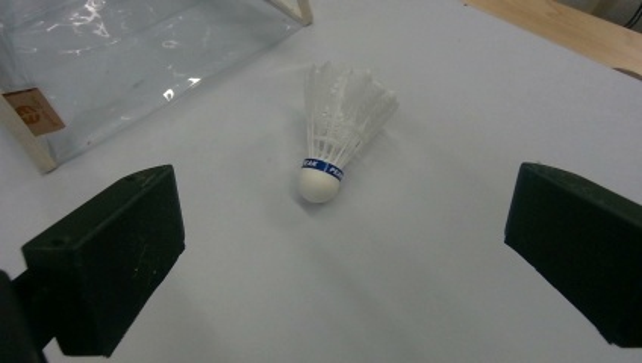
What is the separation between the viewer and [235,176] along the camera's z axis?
224 millimetres

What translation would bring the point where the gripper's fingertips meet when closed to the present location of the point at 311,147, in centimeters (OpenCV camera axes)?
(-1.5, -2.8, 9.3)

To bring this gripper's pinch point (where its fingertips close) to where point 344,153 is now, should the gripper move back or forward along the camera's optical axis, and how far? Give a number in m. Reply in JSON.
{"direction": "forward", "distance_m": 0.089}

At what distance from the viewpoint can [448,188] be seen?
0.700 feet

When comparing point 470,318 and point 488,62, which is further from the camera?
point 488,62

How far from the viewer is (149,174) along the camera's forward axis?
0.079 meters

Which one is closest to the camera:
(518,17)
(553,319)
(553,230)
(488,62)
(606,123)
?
(553,230)

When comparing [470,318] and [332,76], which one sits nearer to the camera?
[470,318]

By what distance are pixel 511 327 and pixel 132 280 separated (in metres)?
0.181

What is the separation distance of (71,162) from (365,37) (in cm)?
25.5

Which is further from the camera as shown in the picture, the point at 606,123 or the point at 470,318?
the point at 606,123

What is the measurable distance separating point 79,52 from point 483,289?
1.245ft

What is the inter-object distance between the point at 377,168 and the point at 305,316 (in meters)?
0.105

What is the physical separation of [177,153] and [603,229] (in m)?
0.235

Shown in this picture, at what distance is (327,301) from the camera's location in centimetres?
18.0

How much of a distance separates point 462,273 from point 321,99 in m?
0.131

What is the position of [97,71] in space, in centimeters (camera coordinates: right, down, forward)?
(-19.4, -9.5, 28.4)

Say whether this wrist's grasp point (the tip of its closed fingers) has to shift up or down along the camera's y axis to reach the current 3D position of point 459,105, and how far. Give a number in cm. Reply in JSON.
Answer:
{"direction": "up", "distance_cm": 6.5}

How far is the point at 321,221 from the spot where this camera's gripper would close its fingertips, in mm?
94

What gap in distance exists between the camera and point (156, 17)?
12.72 inches

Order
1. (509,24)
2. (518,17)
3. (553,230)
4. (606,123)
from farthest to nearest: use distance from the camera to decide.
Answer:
1. (518,17)
2. (509,24)
3. (606,123)
4. (553,230)

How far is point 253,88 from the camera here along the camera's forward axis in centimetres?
26.6

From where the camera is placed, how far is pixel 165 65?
284 millimetres

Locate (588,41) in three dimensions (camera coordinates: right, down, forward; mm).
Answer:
(258, -135, 314)

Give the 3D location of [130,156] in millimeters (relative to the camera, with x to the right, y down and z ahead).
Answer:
(-136, -18, 235)

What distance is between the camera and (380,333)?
0.171m

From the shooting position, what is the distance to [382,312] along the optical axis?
176 mm
